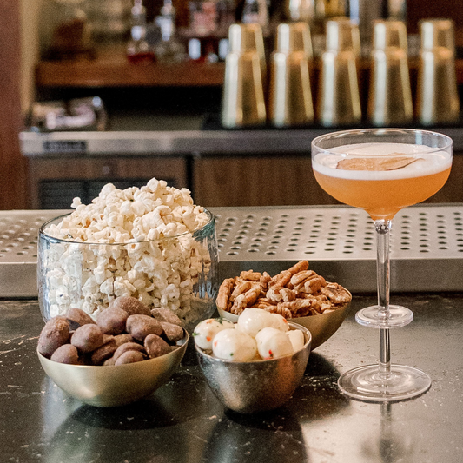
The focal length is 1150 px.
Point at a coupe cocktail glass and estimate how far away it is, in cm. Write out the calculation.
Pixel: (382, 196)
Opposite edges: (382, 128), (385, 400)
Apparent size = sqrt((385 - 382)**2 + (400 - 128)**2) = 272 px
Actual size ~ 19.0 cm
Distance = focal length * actual size / apparent size = 1150 * 19.0 / 272 = 80.3 cm
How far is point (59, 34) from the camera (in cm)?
214.2
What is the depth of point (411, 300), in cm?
97.3
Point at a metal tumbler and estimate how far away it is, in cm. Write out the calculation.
Pixel: (340, 76)
Opposite edges: (337, 124), (342, 20)
Apparent size = sqrt((342 - 337)**2 + (124 - 20)**2) = 104 px
Actual size ~ 16.1 cm
Distance = focal length * actual size / apparent size = 1150 * 16.1 / 104 = 178.0 cm
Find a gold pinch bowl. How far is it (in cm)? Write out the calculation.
Pixel: (114, 377)
Opposite edges: (56, 384), (178, 365)
Apparent size = sqrt((178 - 56)**2 + (384 - 365)**2) = 123 px
Actual size ~ 8.2 cm
Distance = focal length * actual size / apparent size = 1150 * 8.2 / 123 = 76.7 cm
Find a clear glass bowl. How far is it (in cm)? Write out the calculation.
Pixel: (129, 273)
Opposite edges: (37, 274), (216, 273)
Apparent size = sqrt((216 - 37)**2 + (274 - 273)**2) = 179 px
Actual size ~ 13.2 cm
Distance = focal length * actual size / apparent size = 1150 * 13.2 / 179 = 84.8 cm
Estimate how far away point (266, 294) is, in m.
0.862
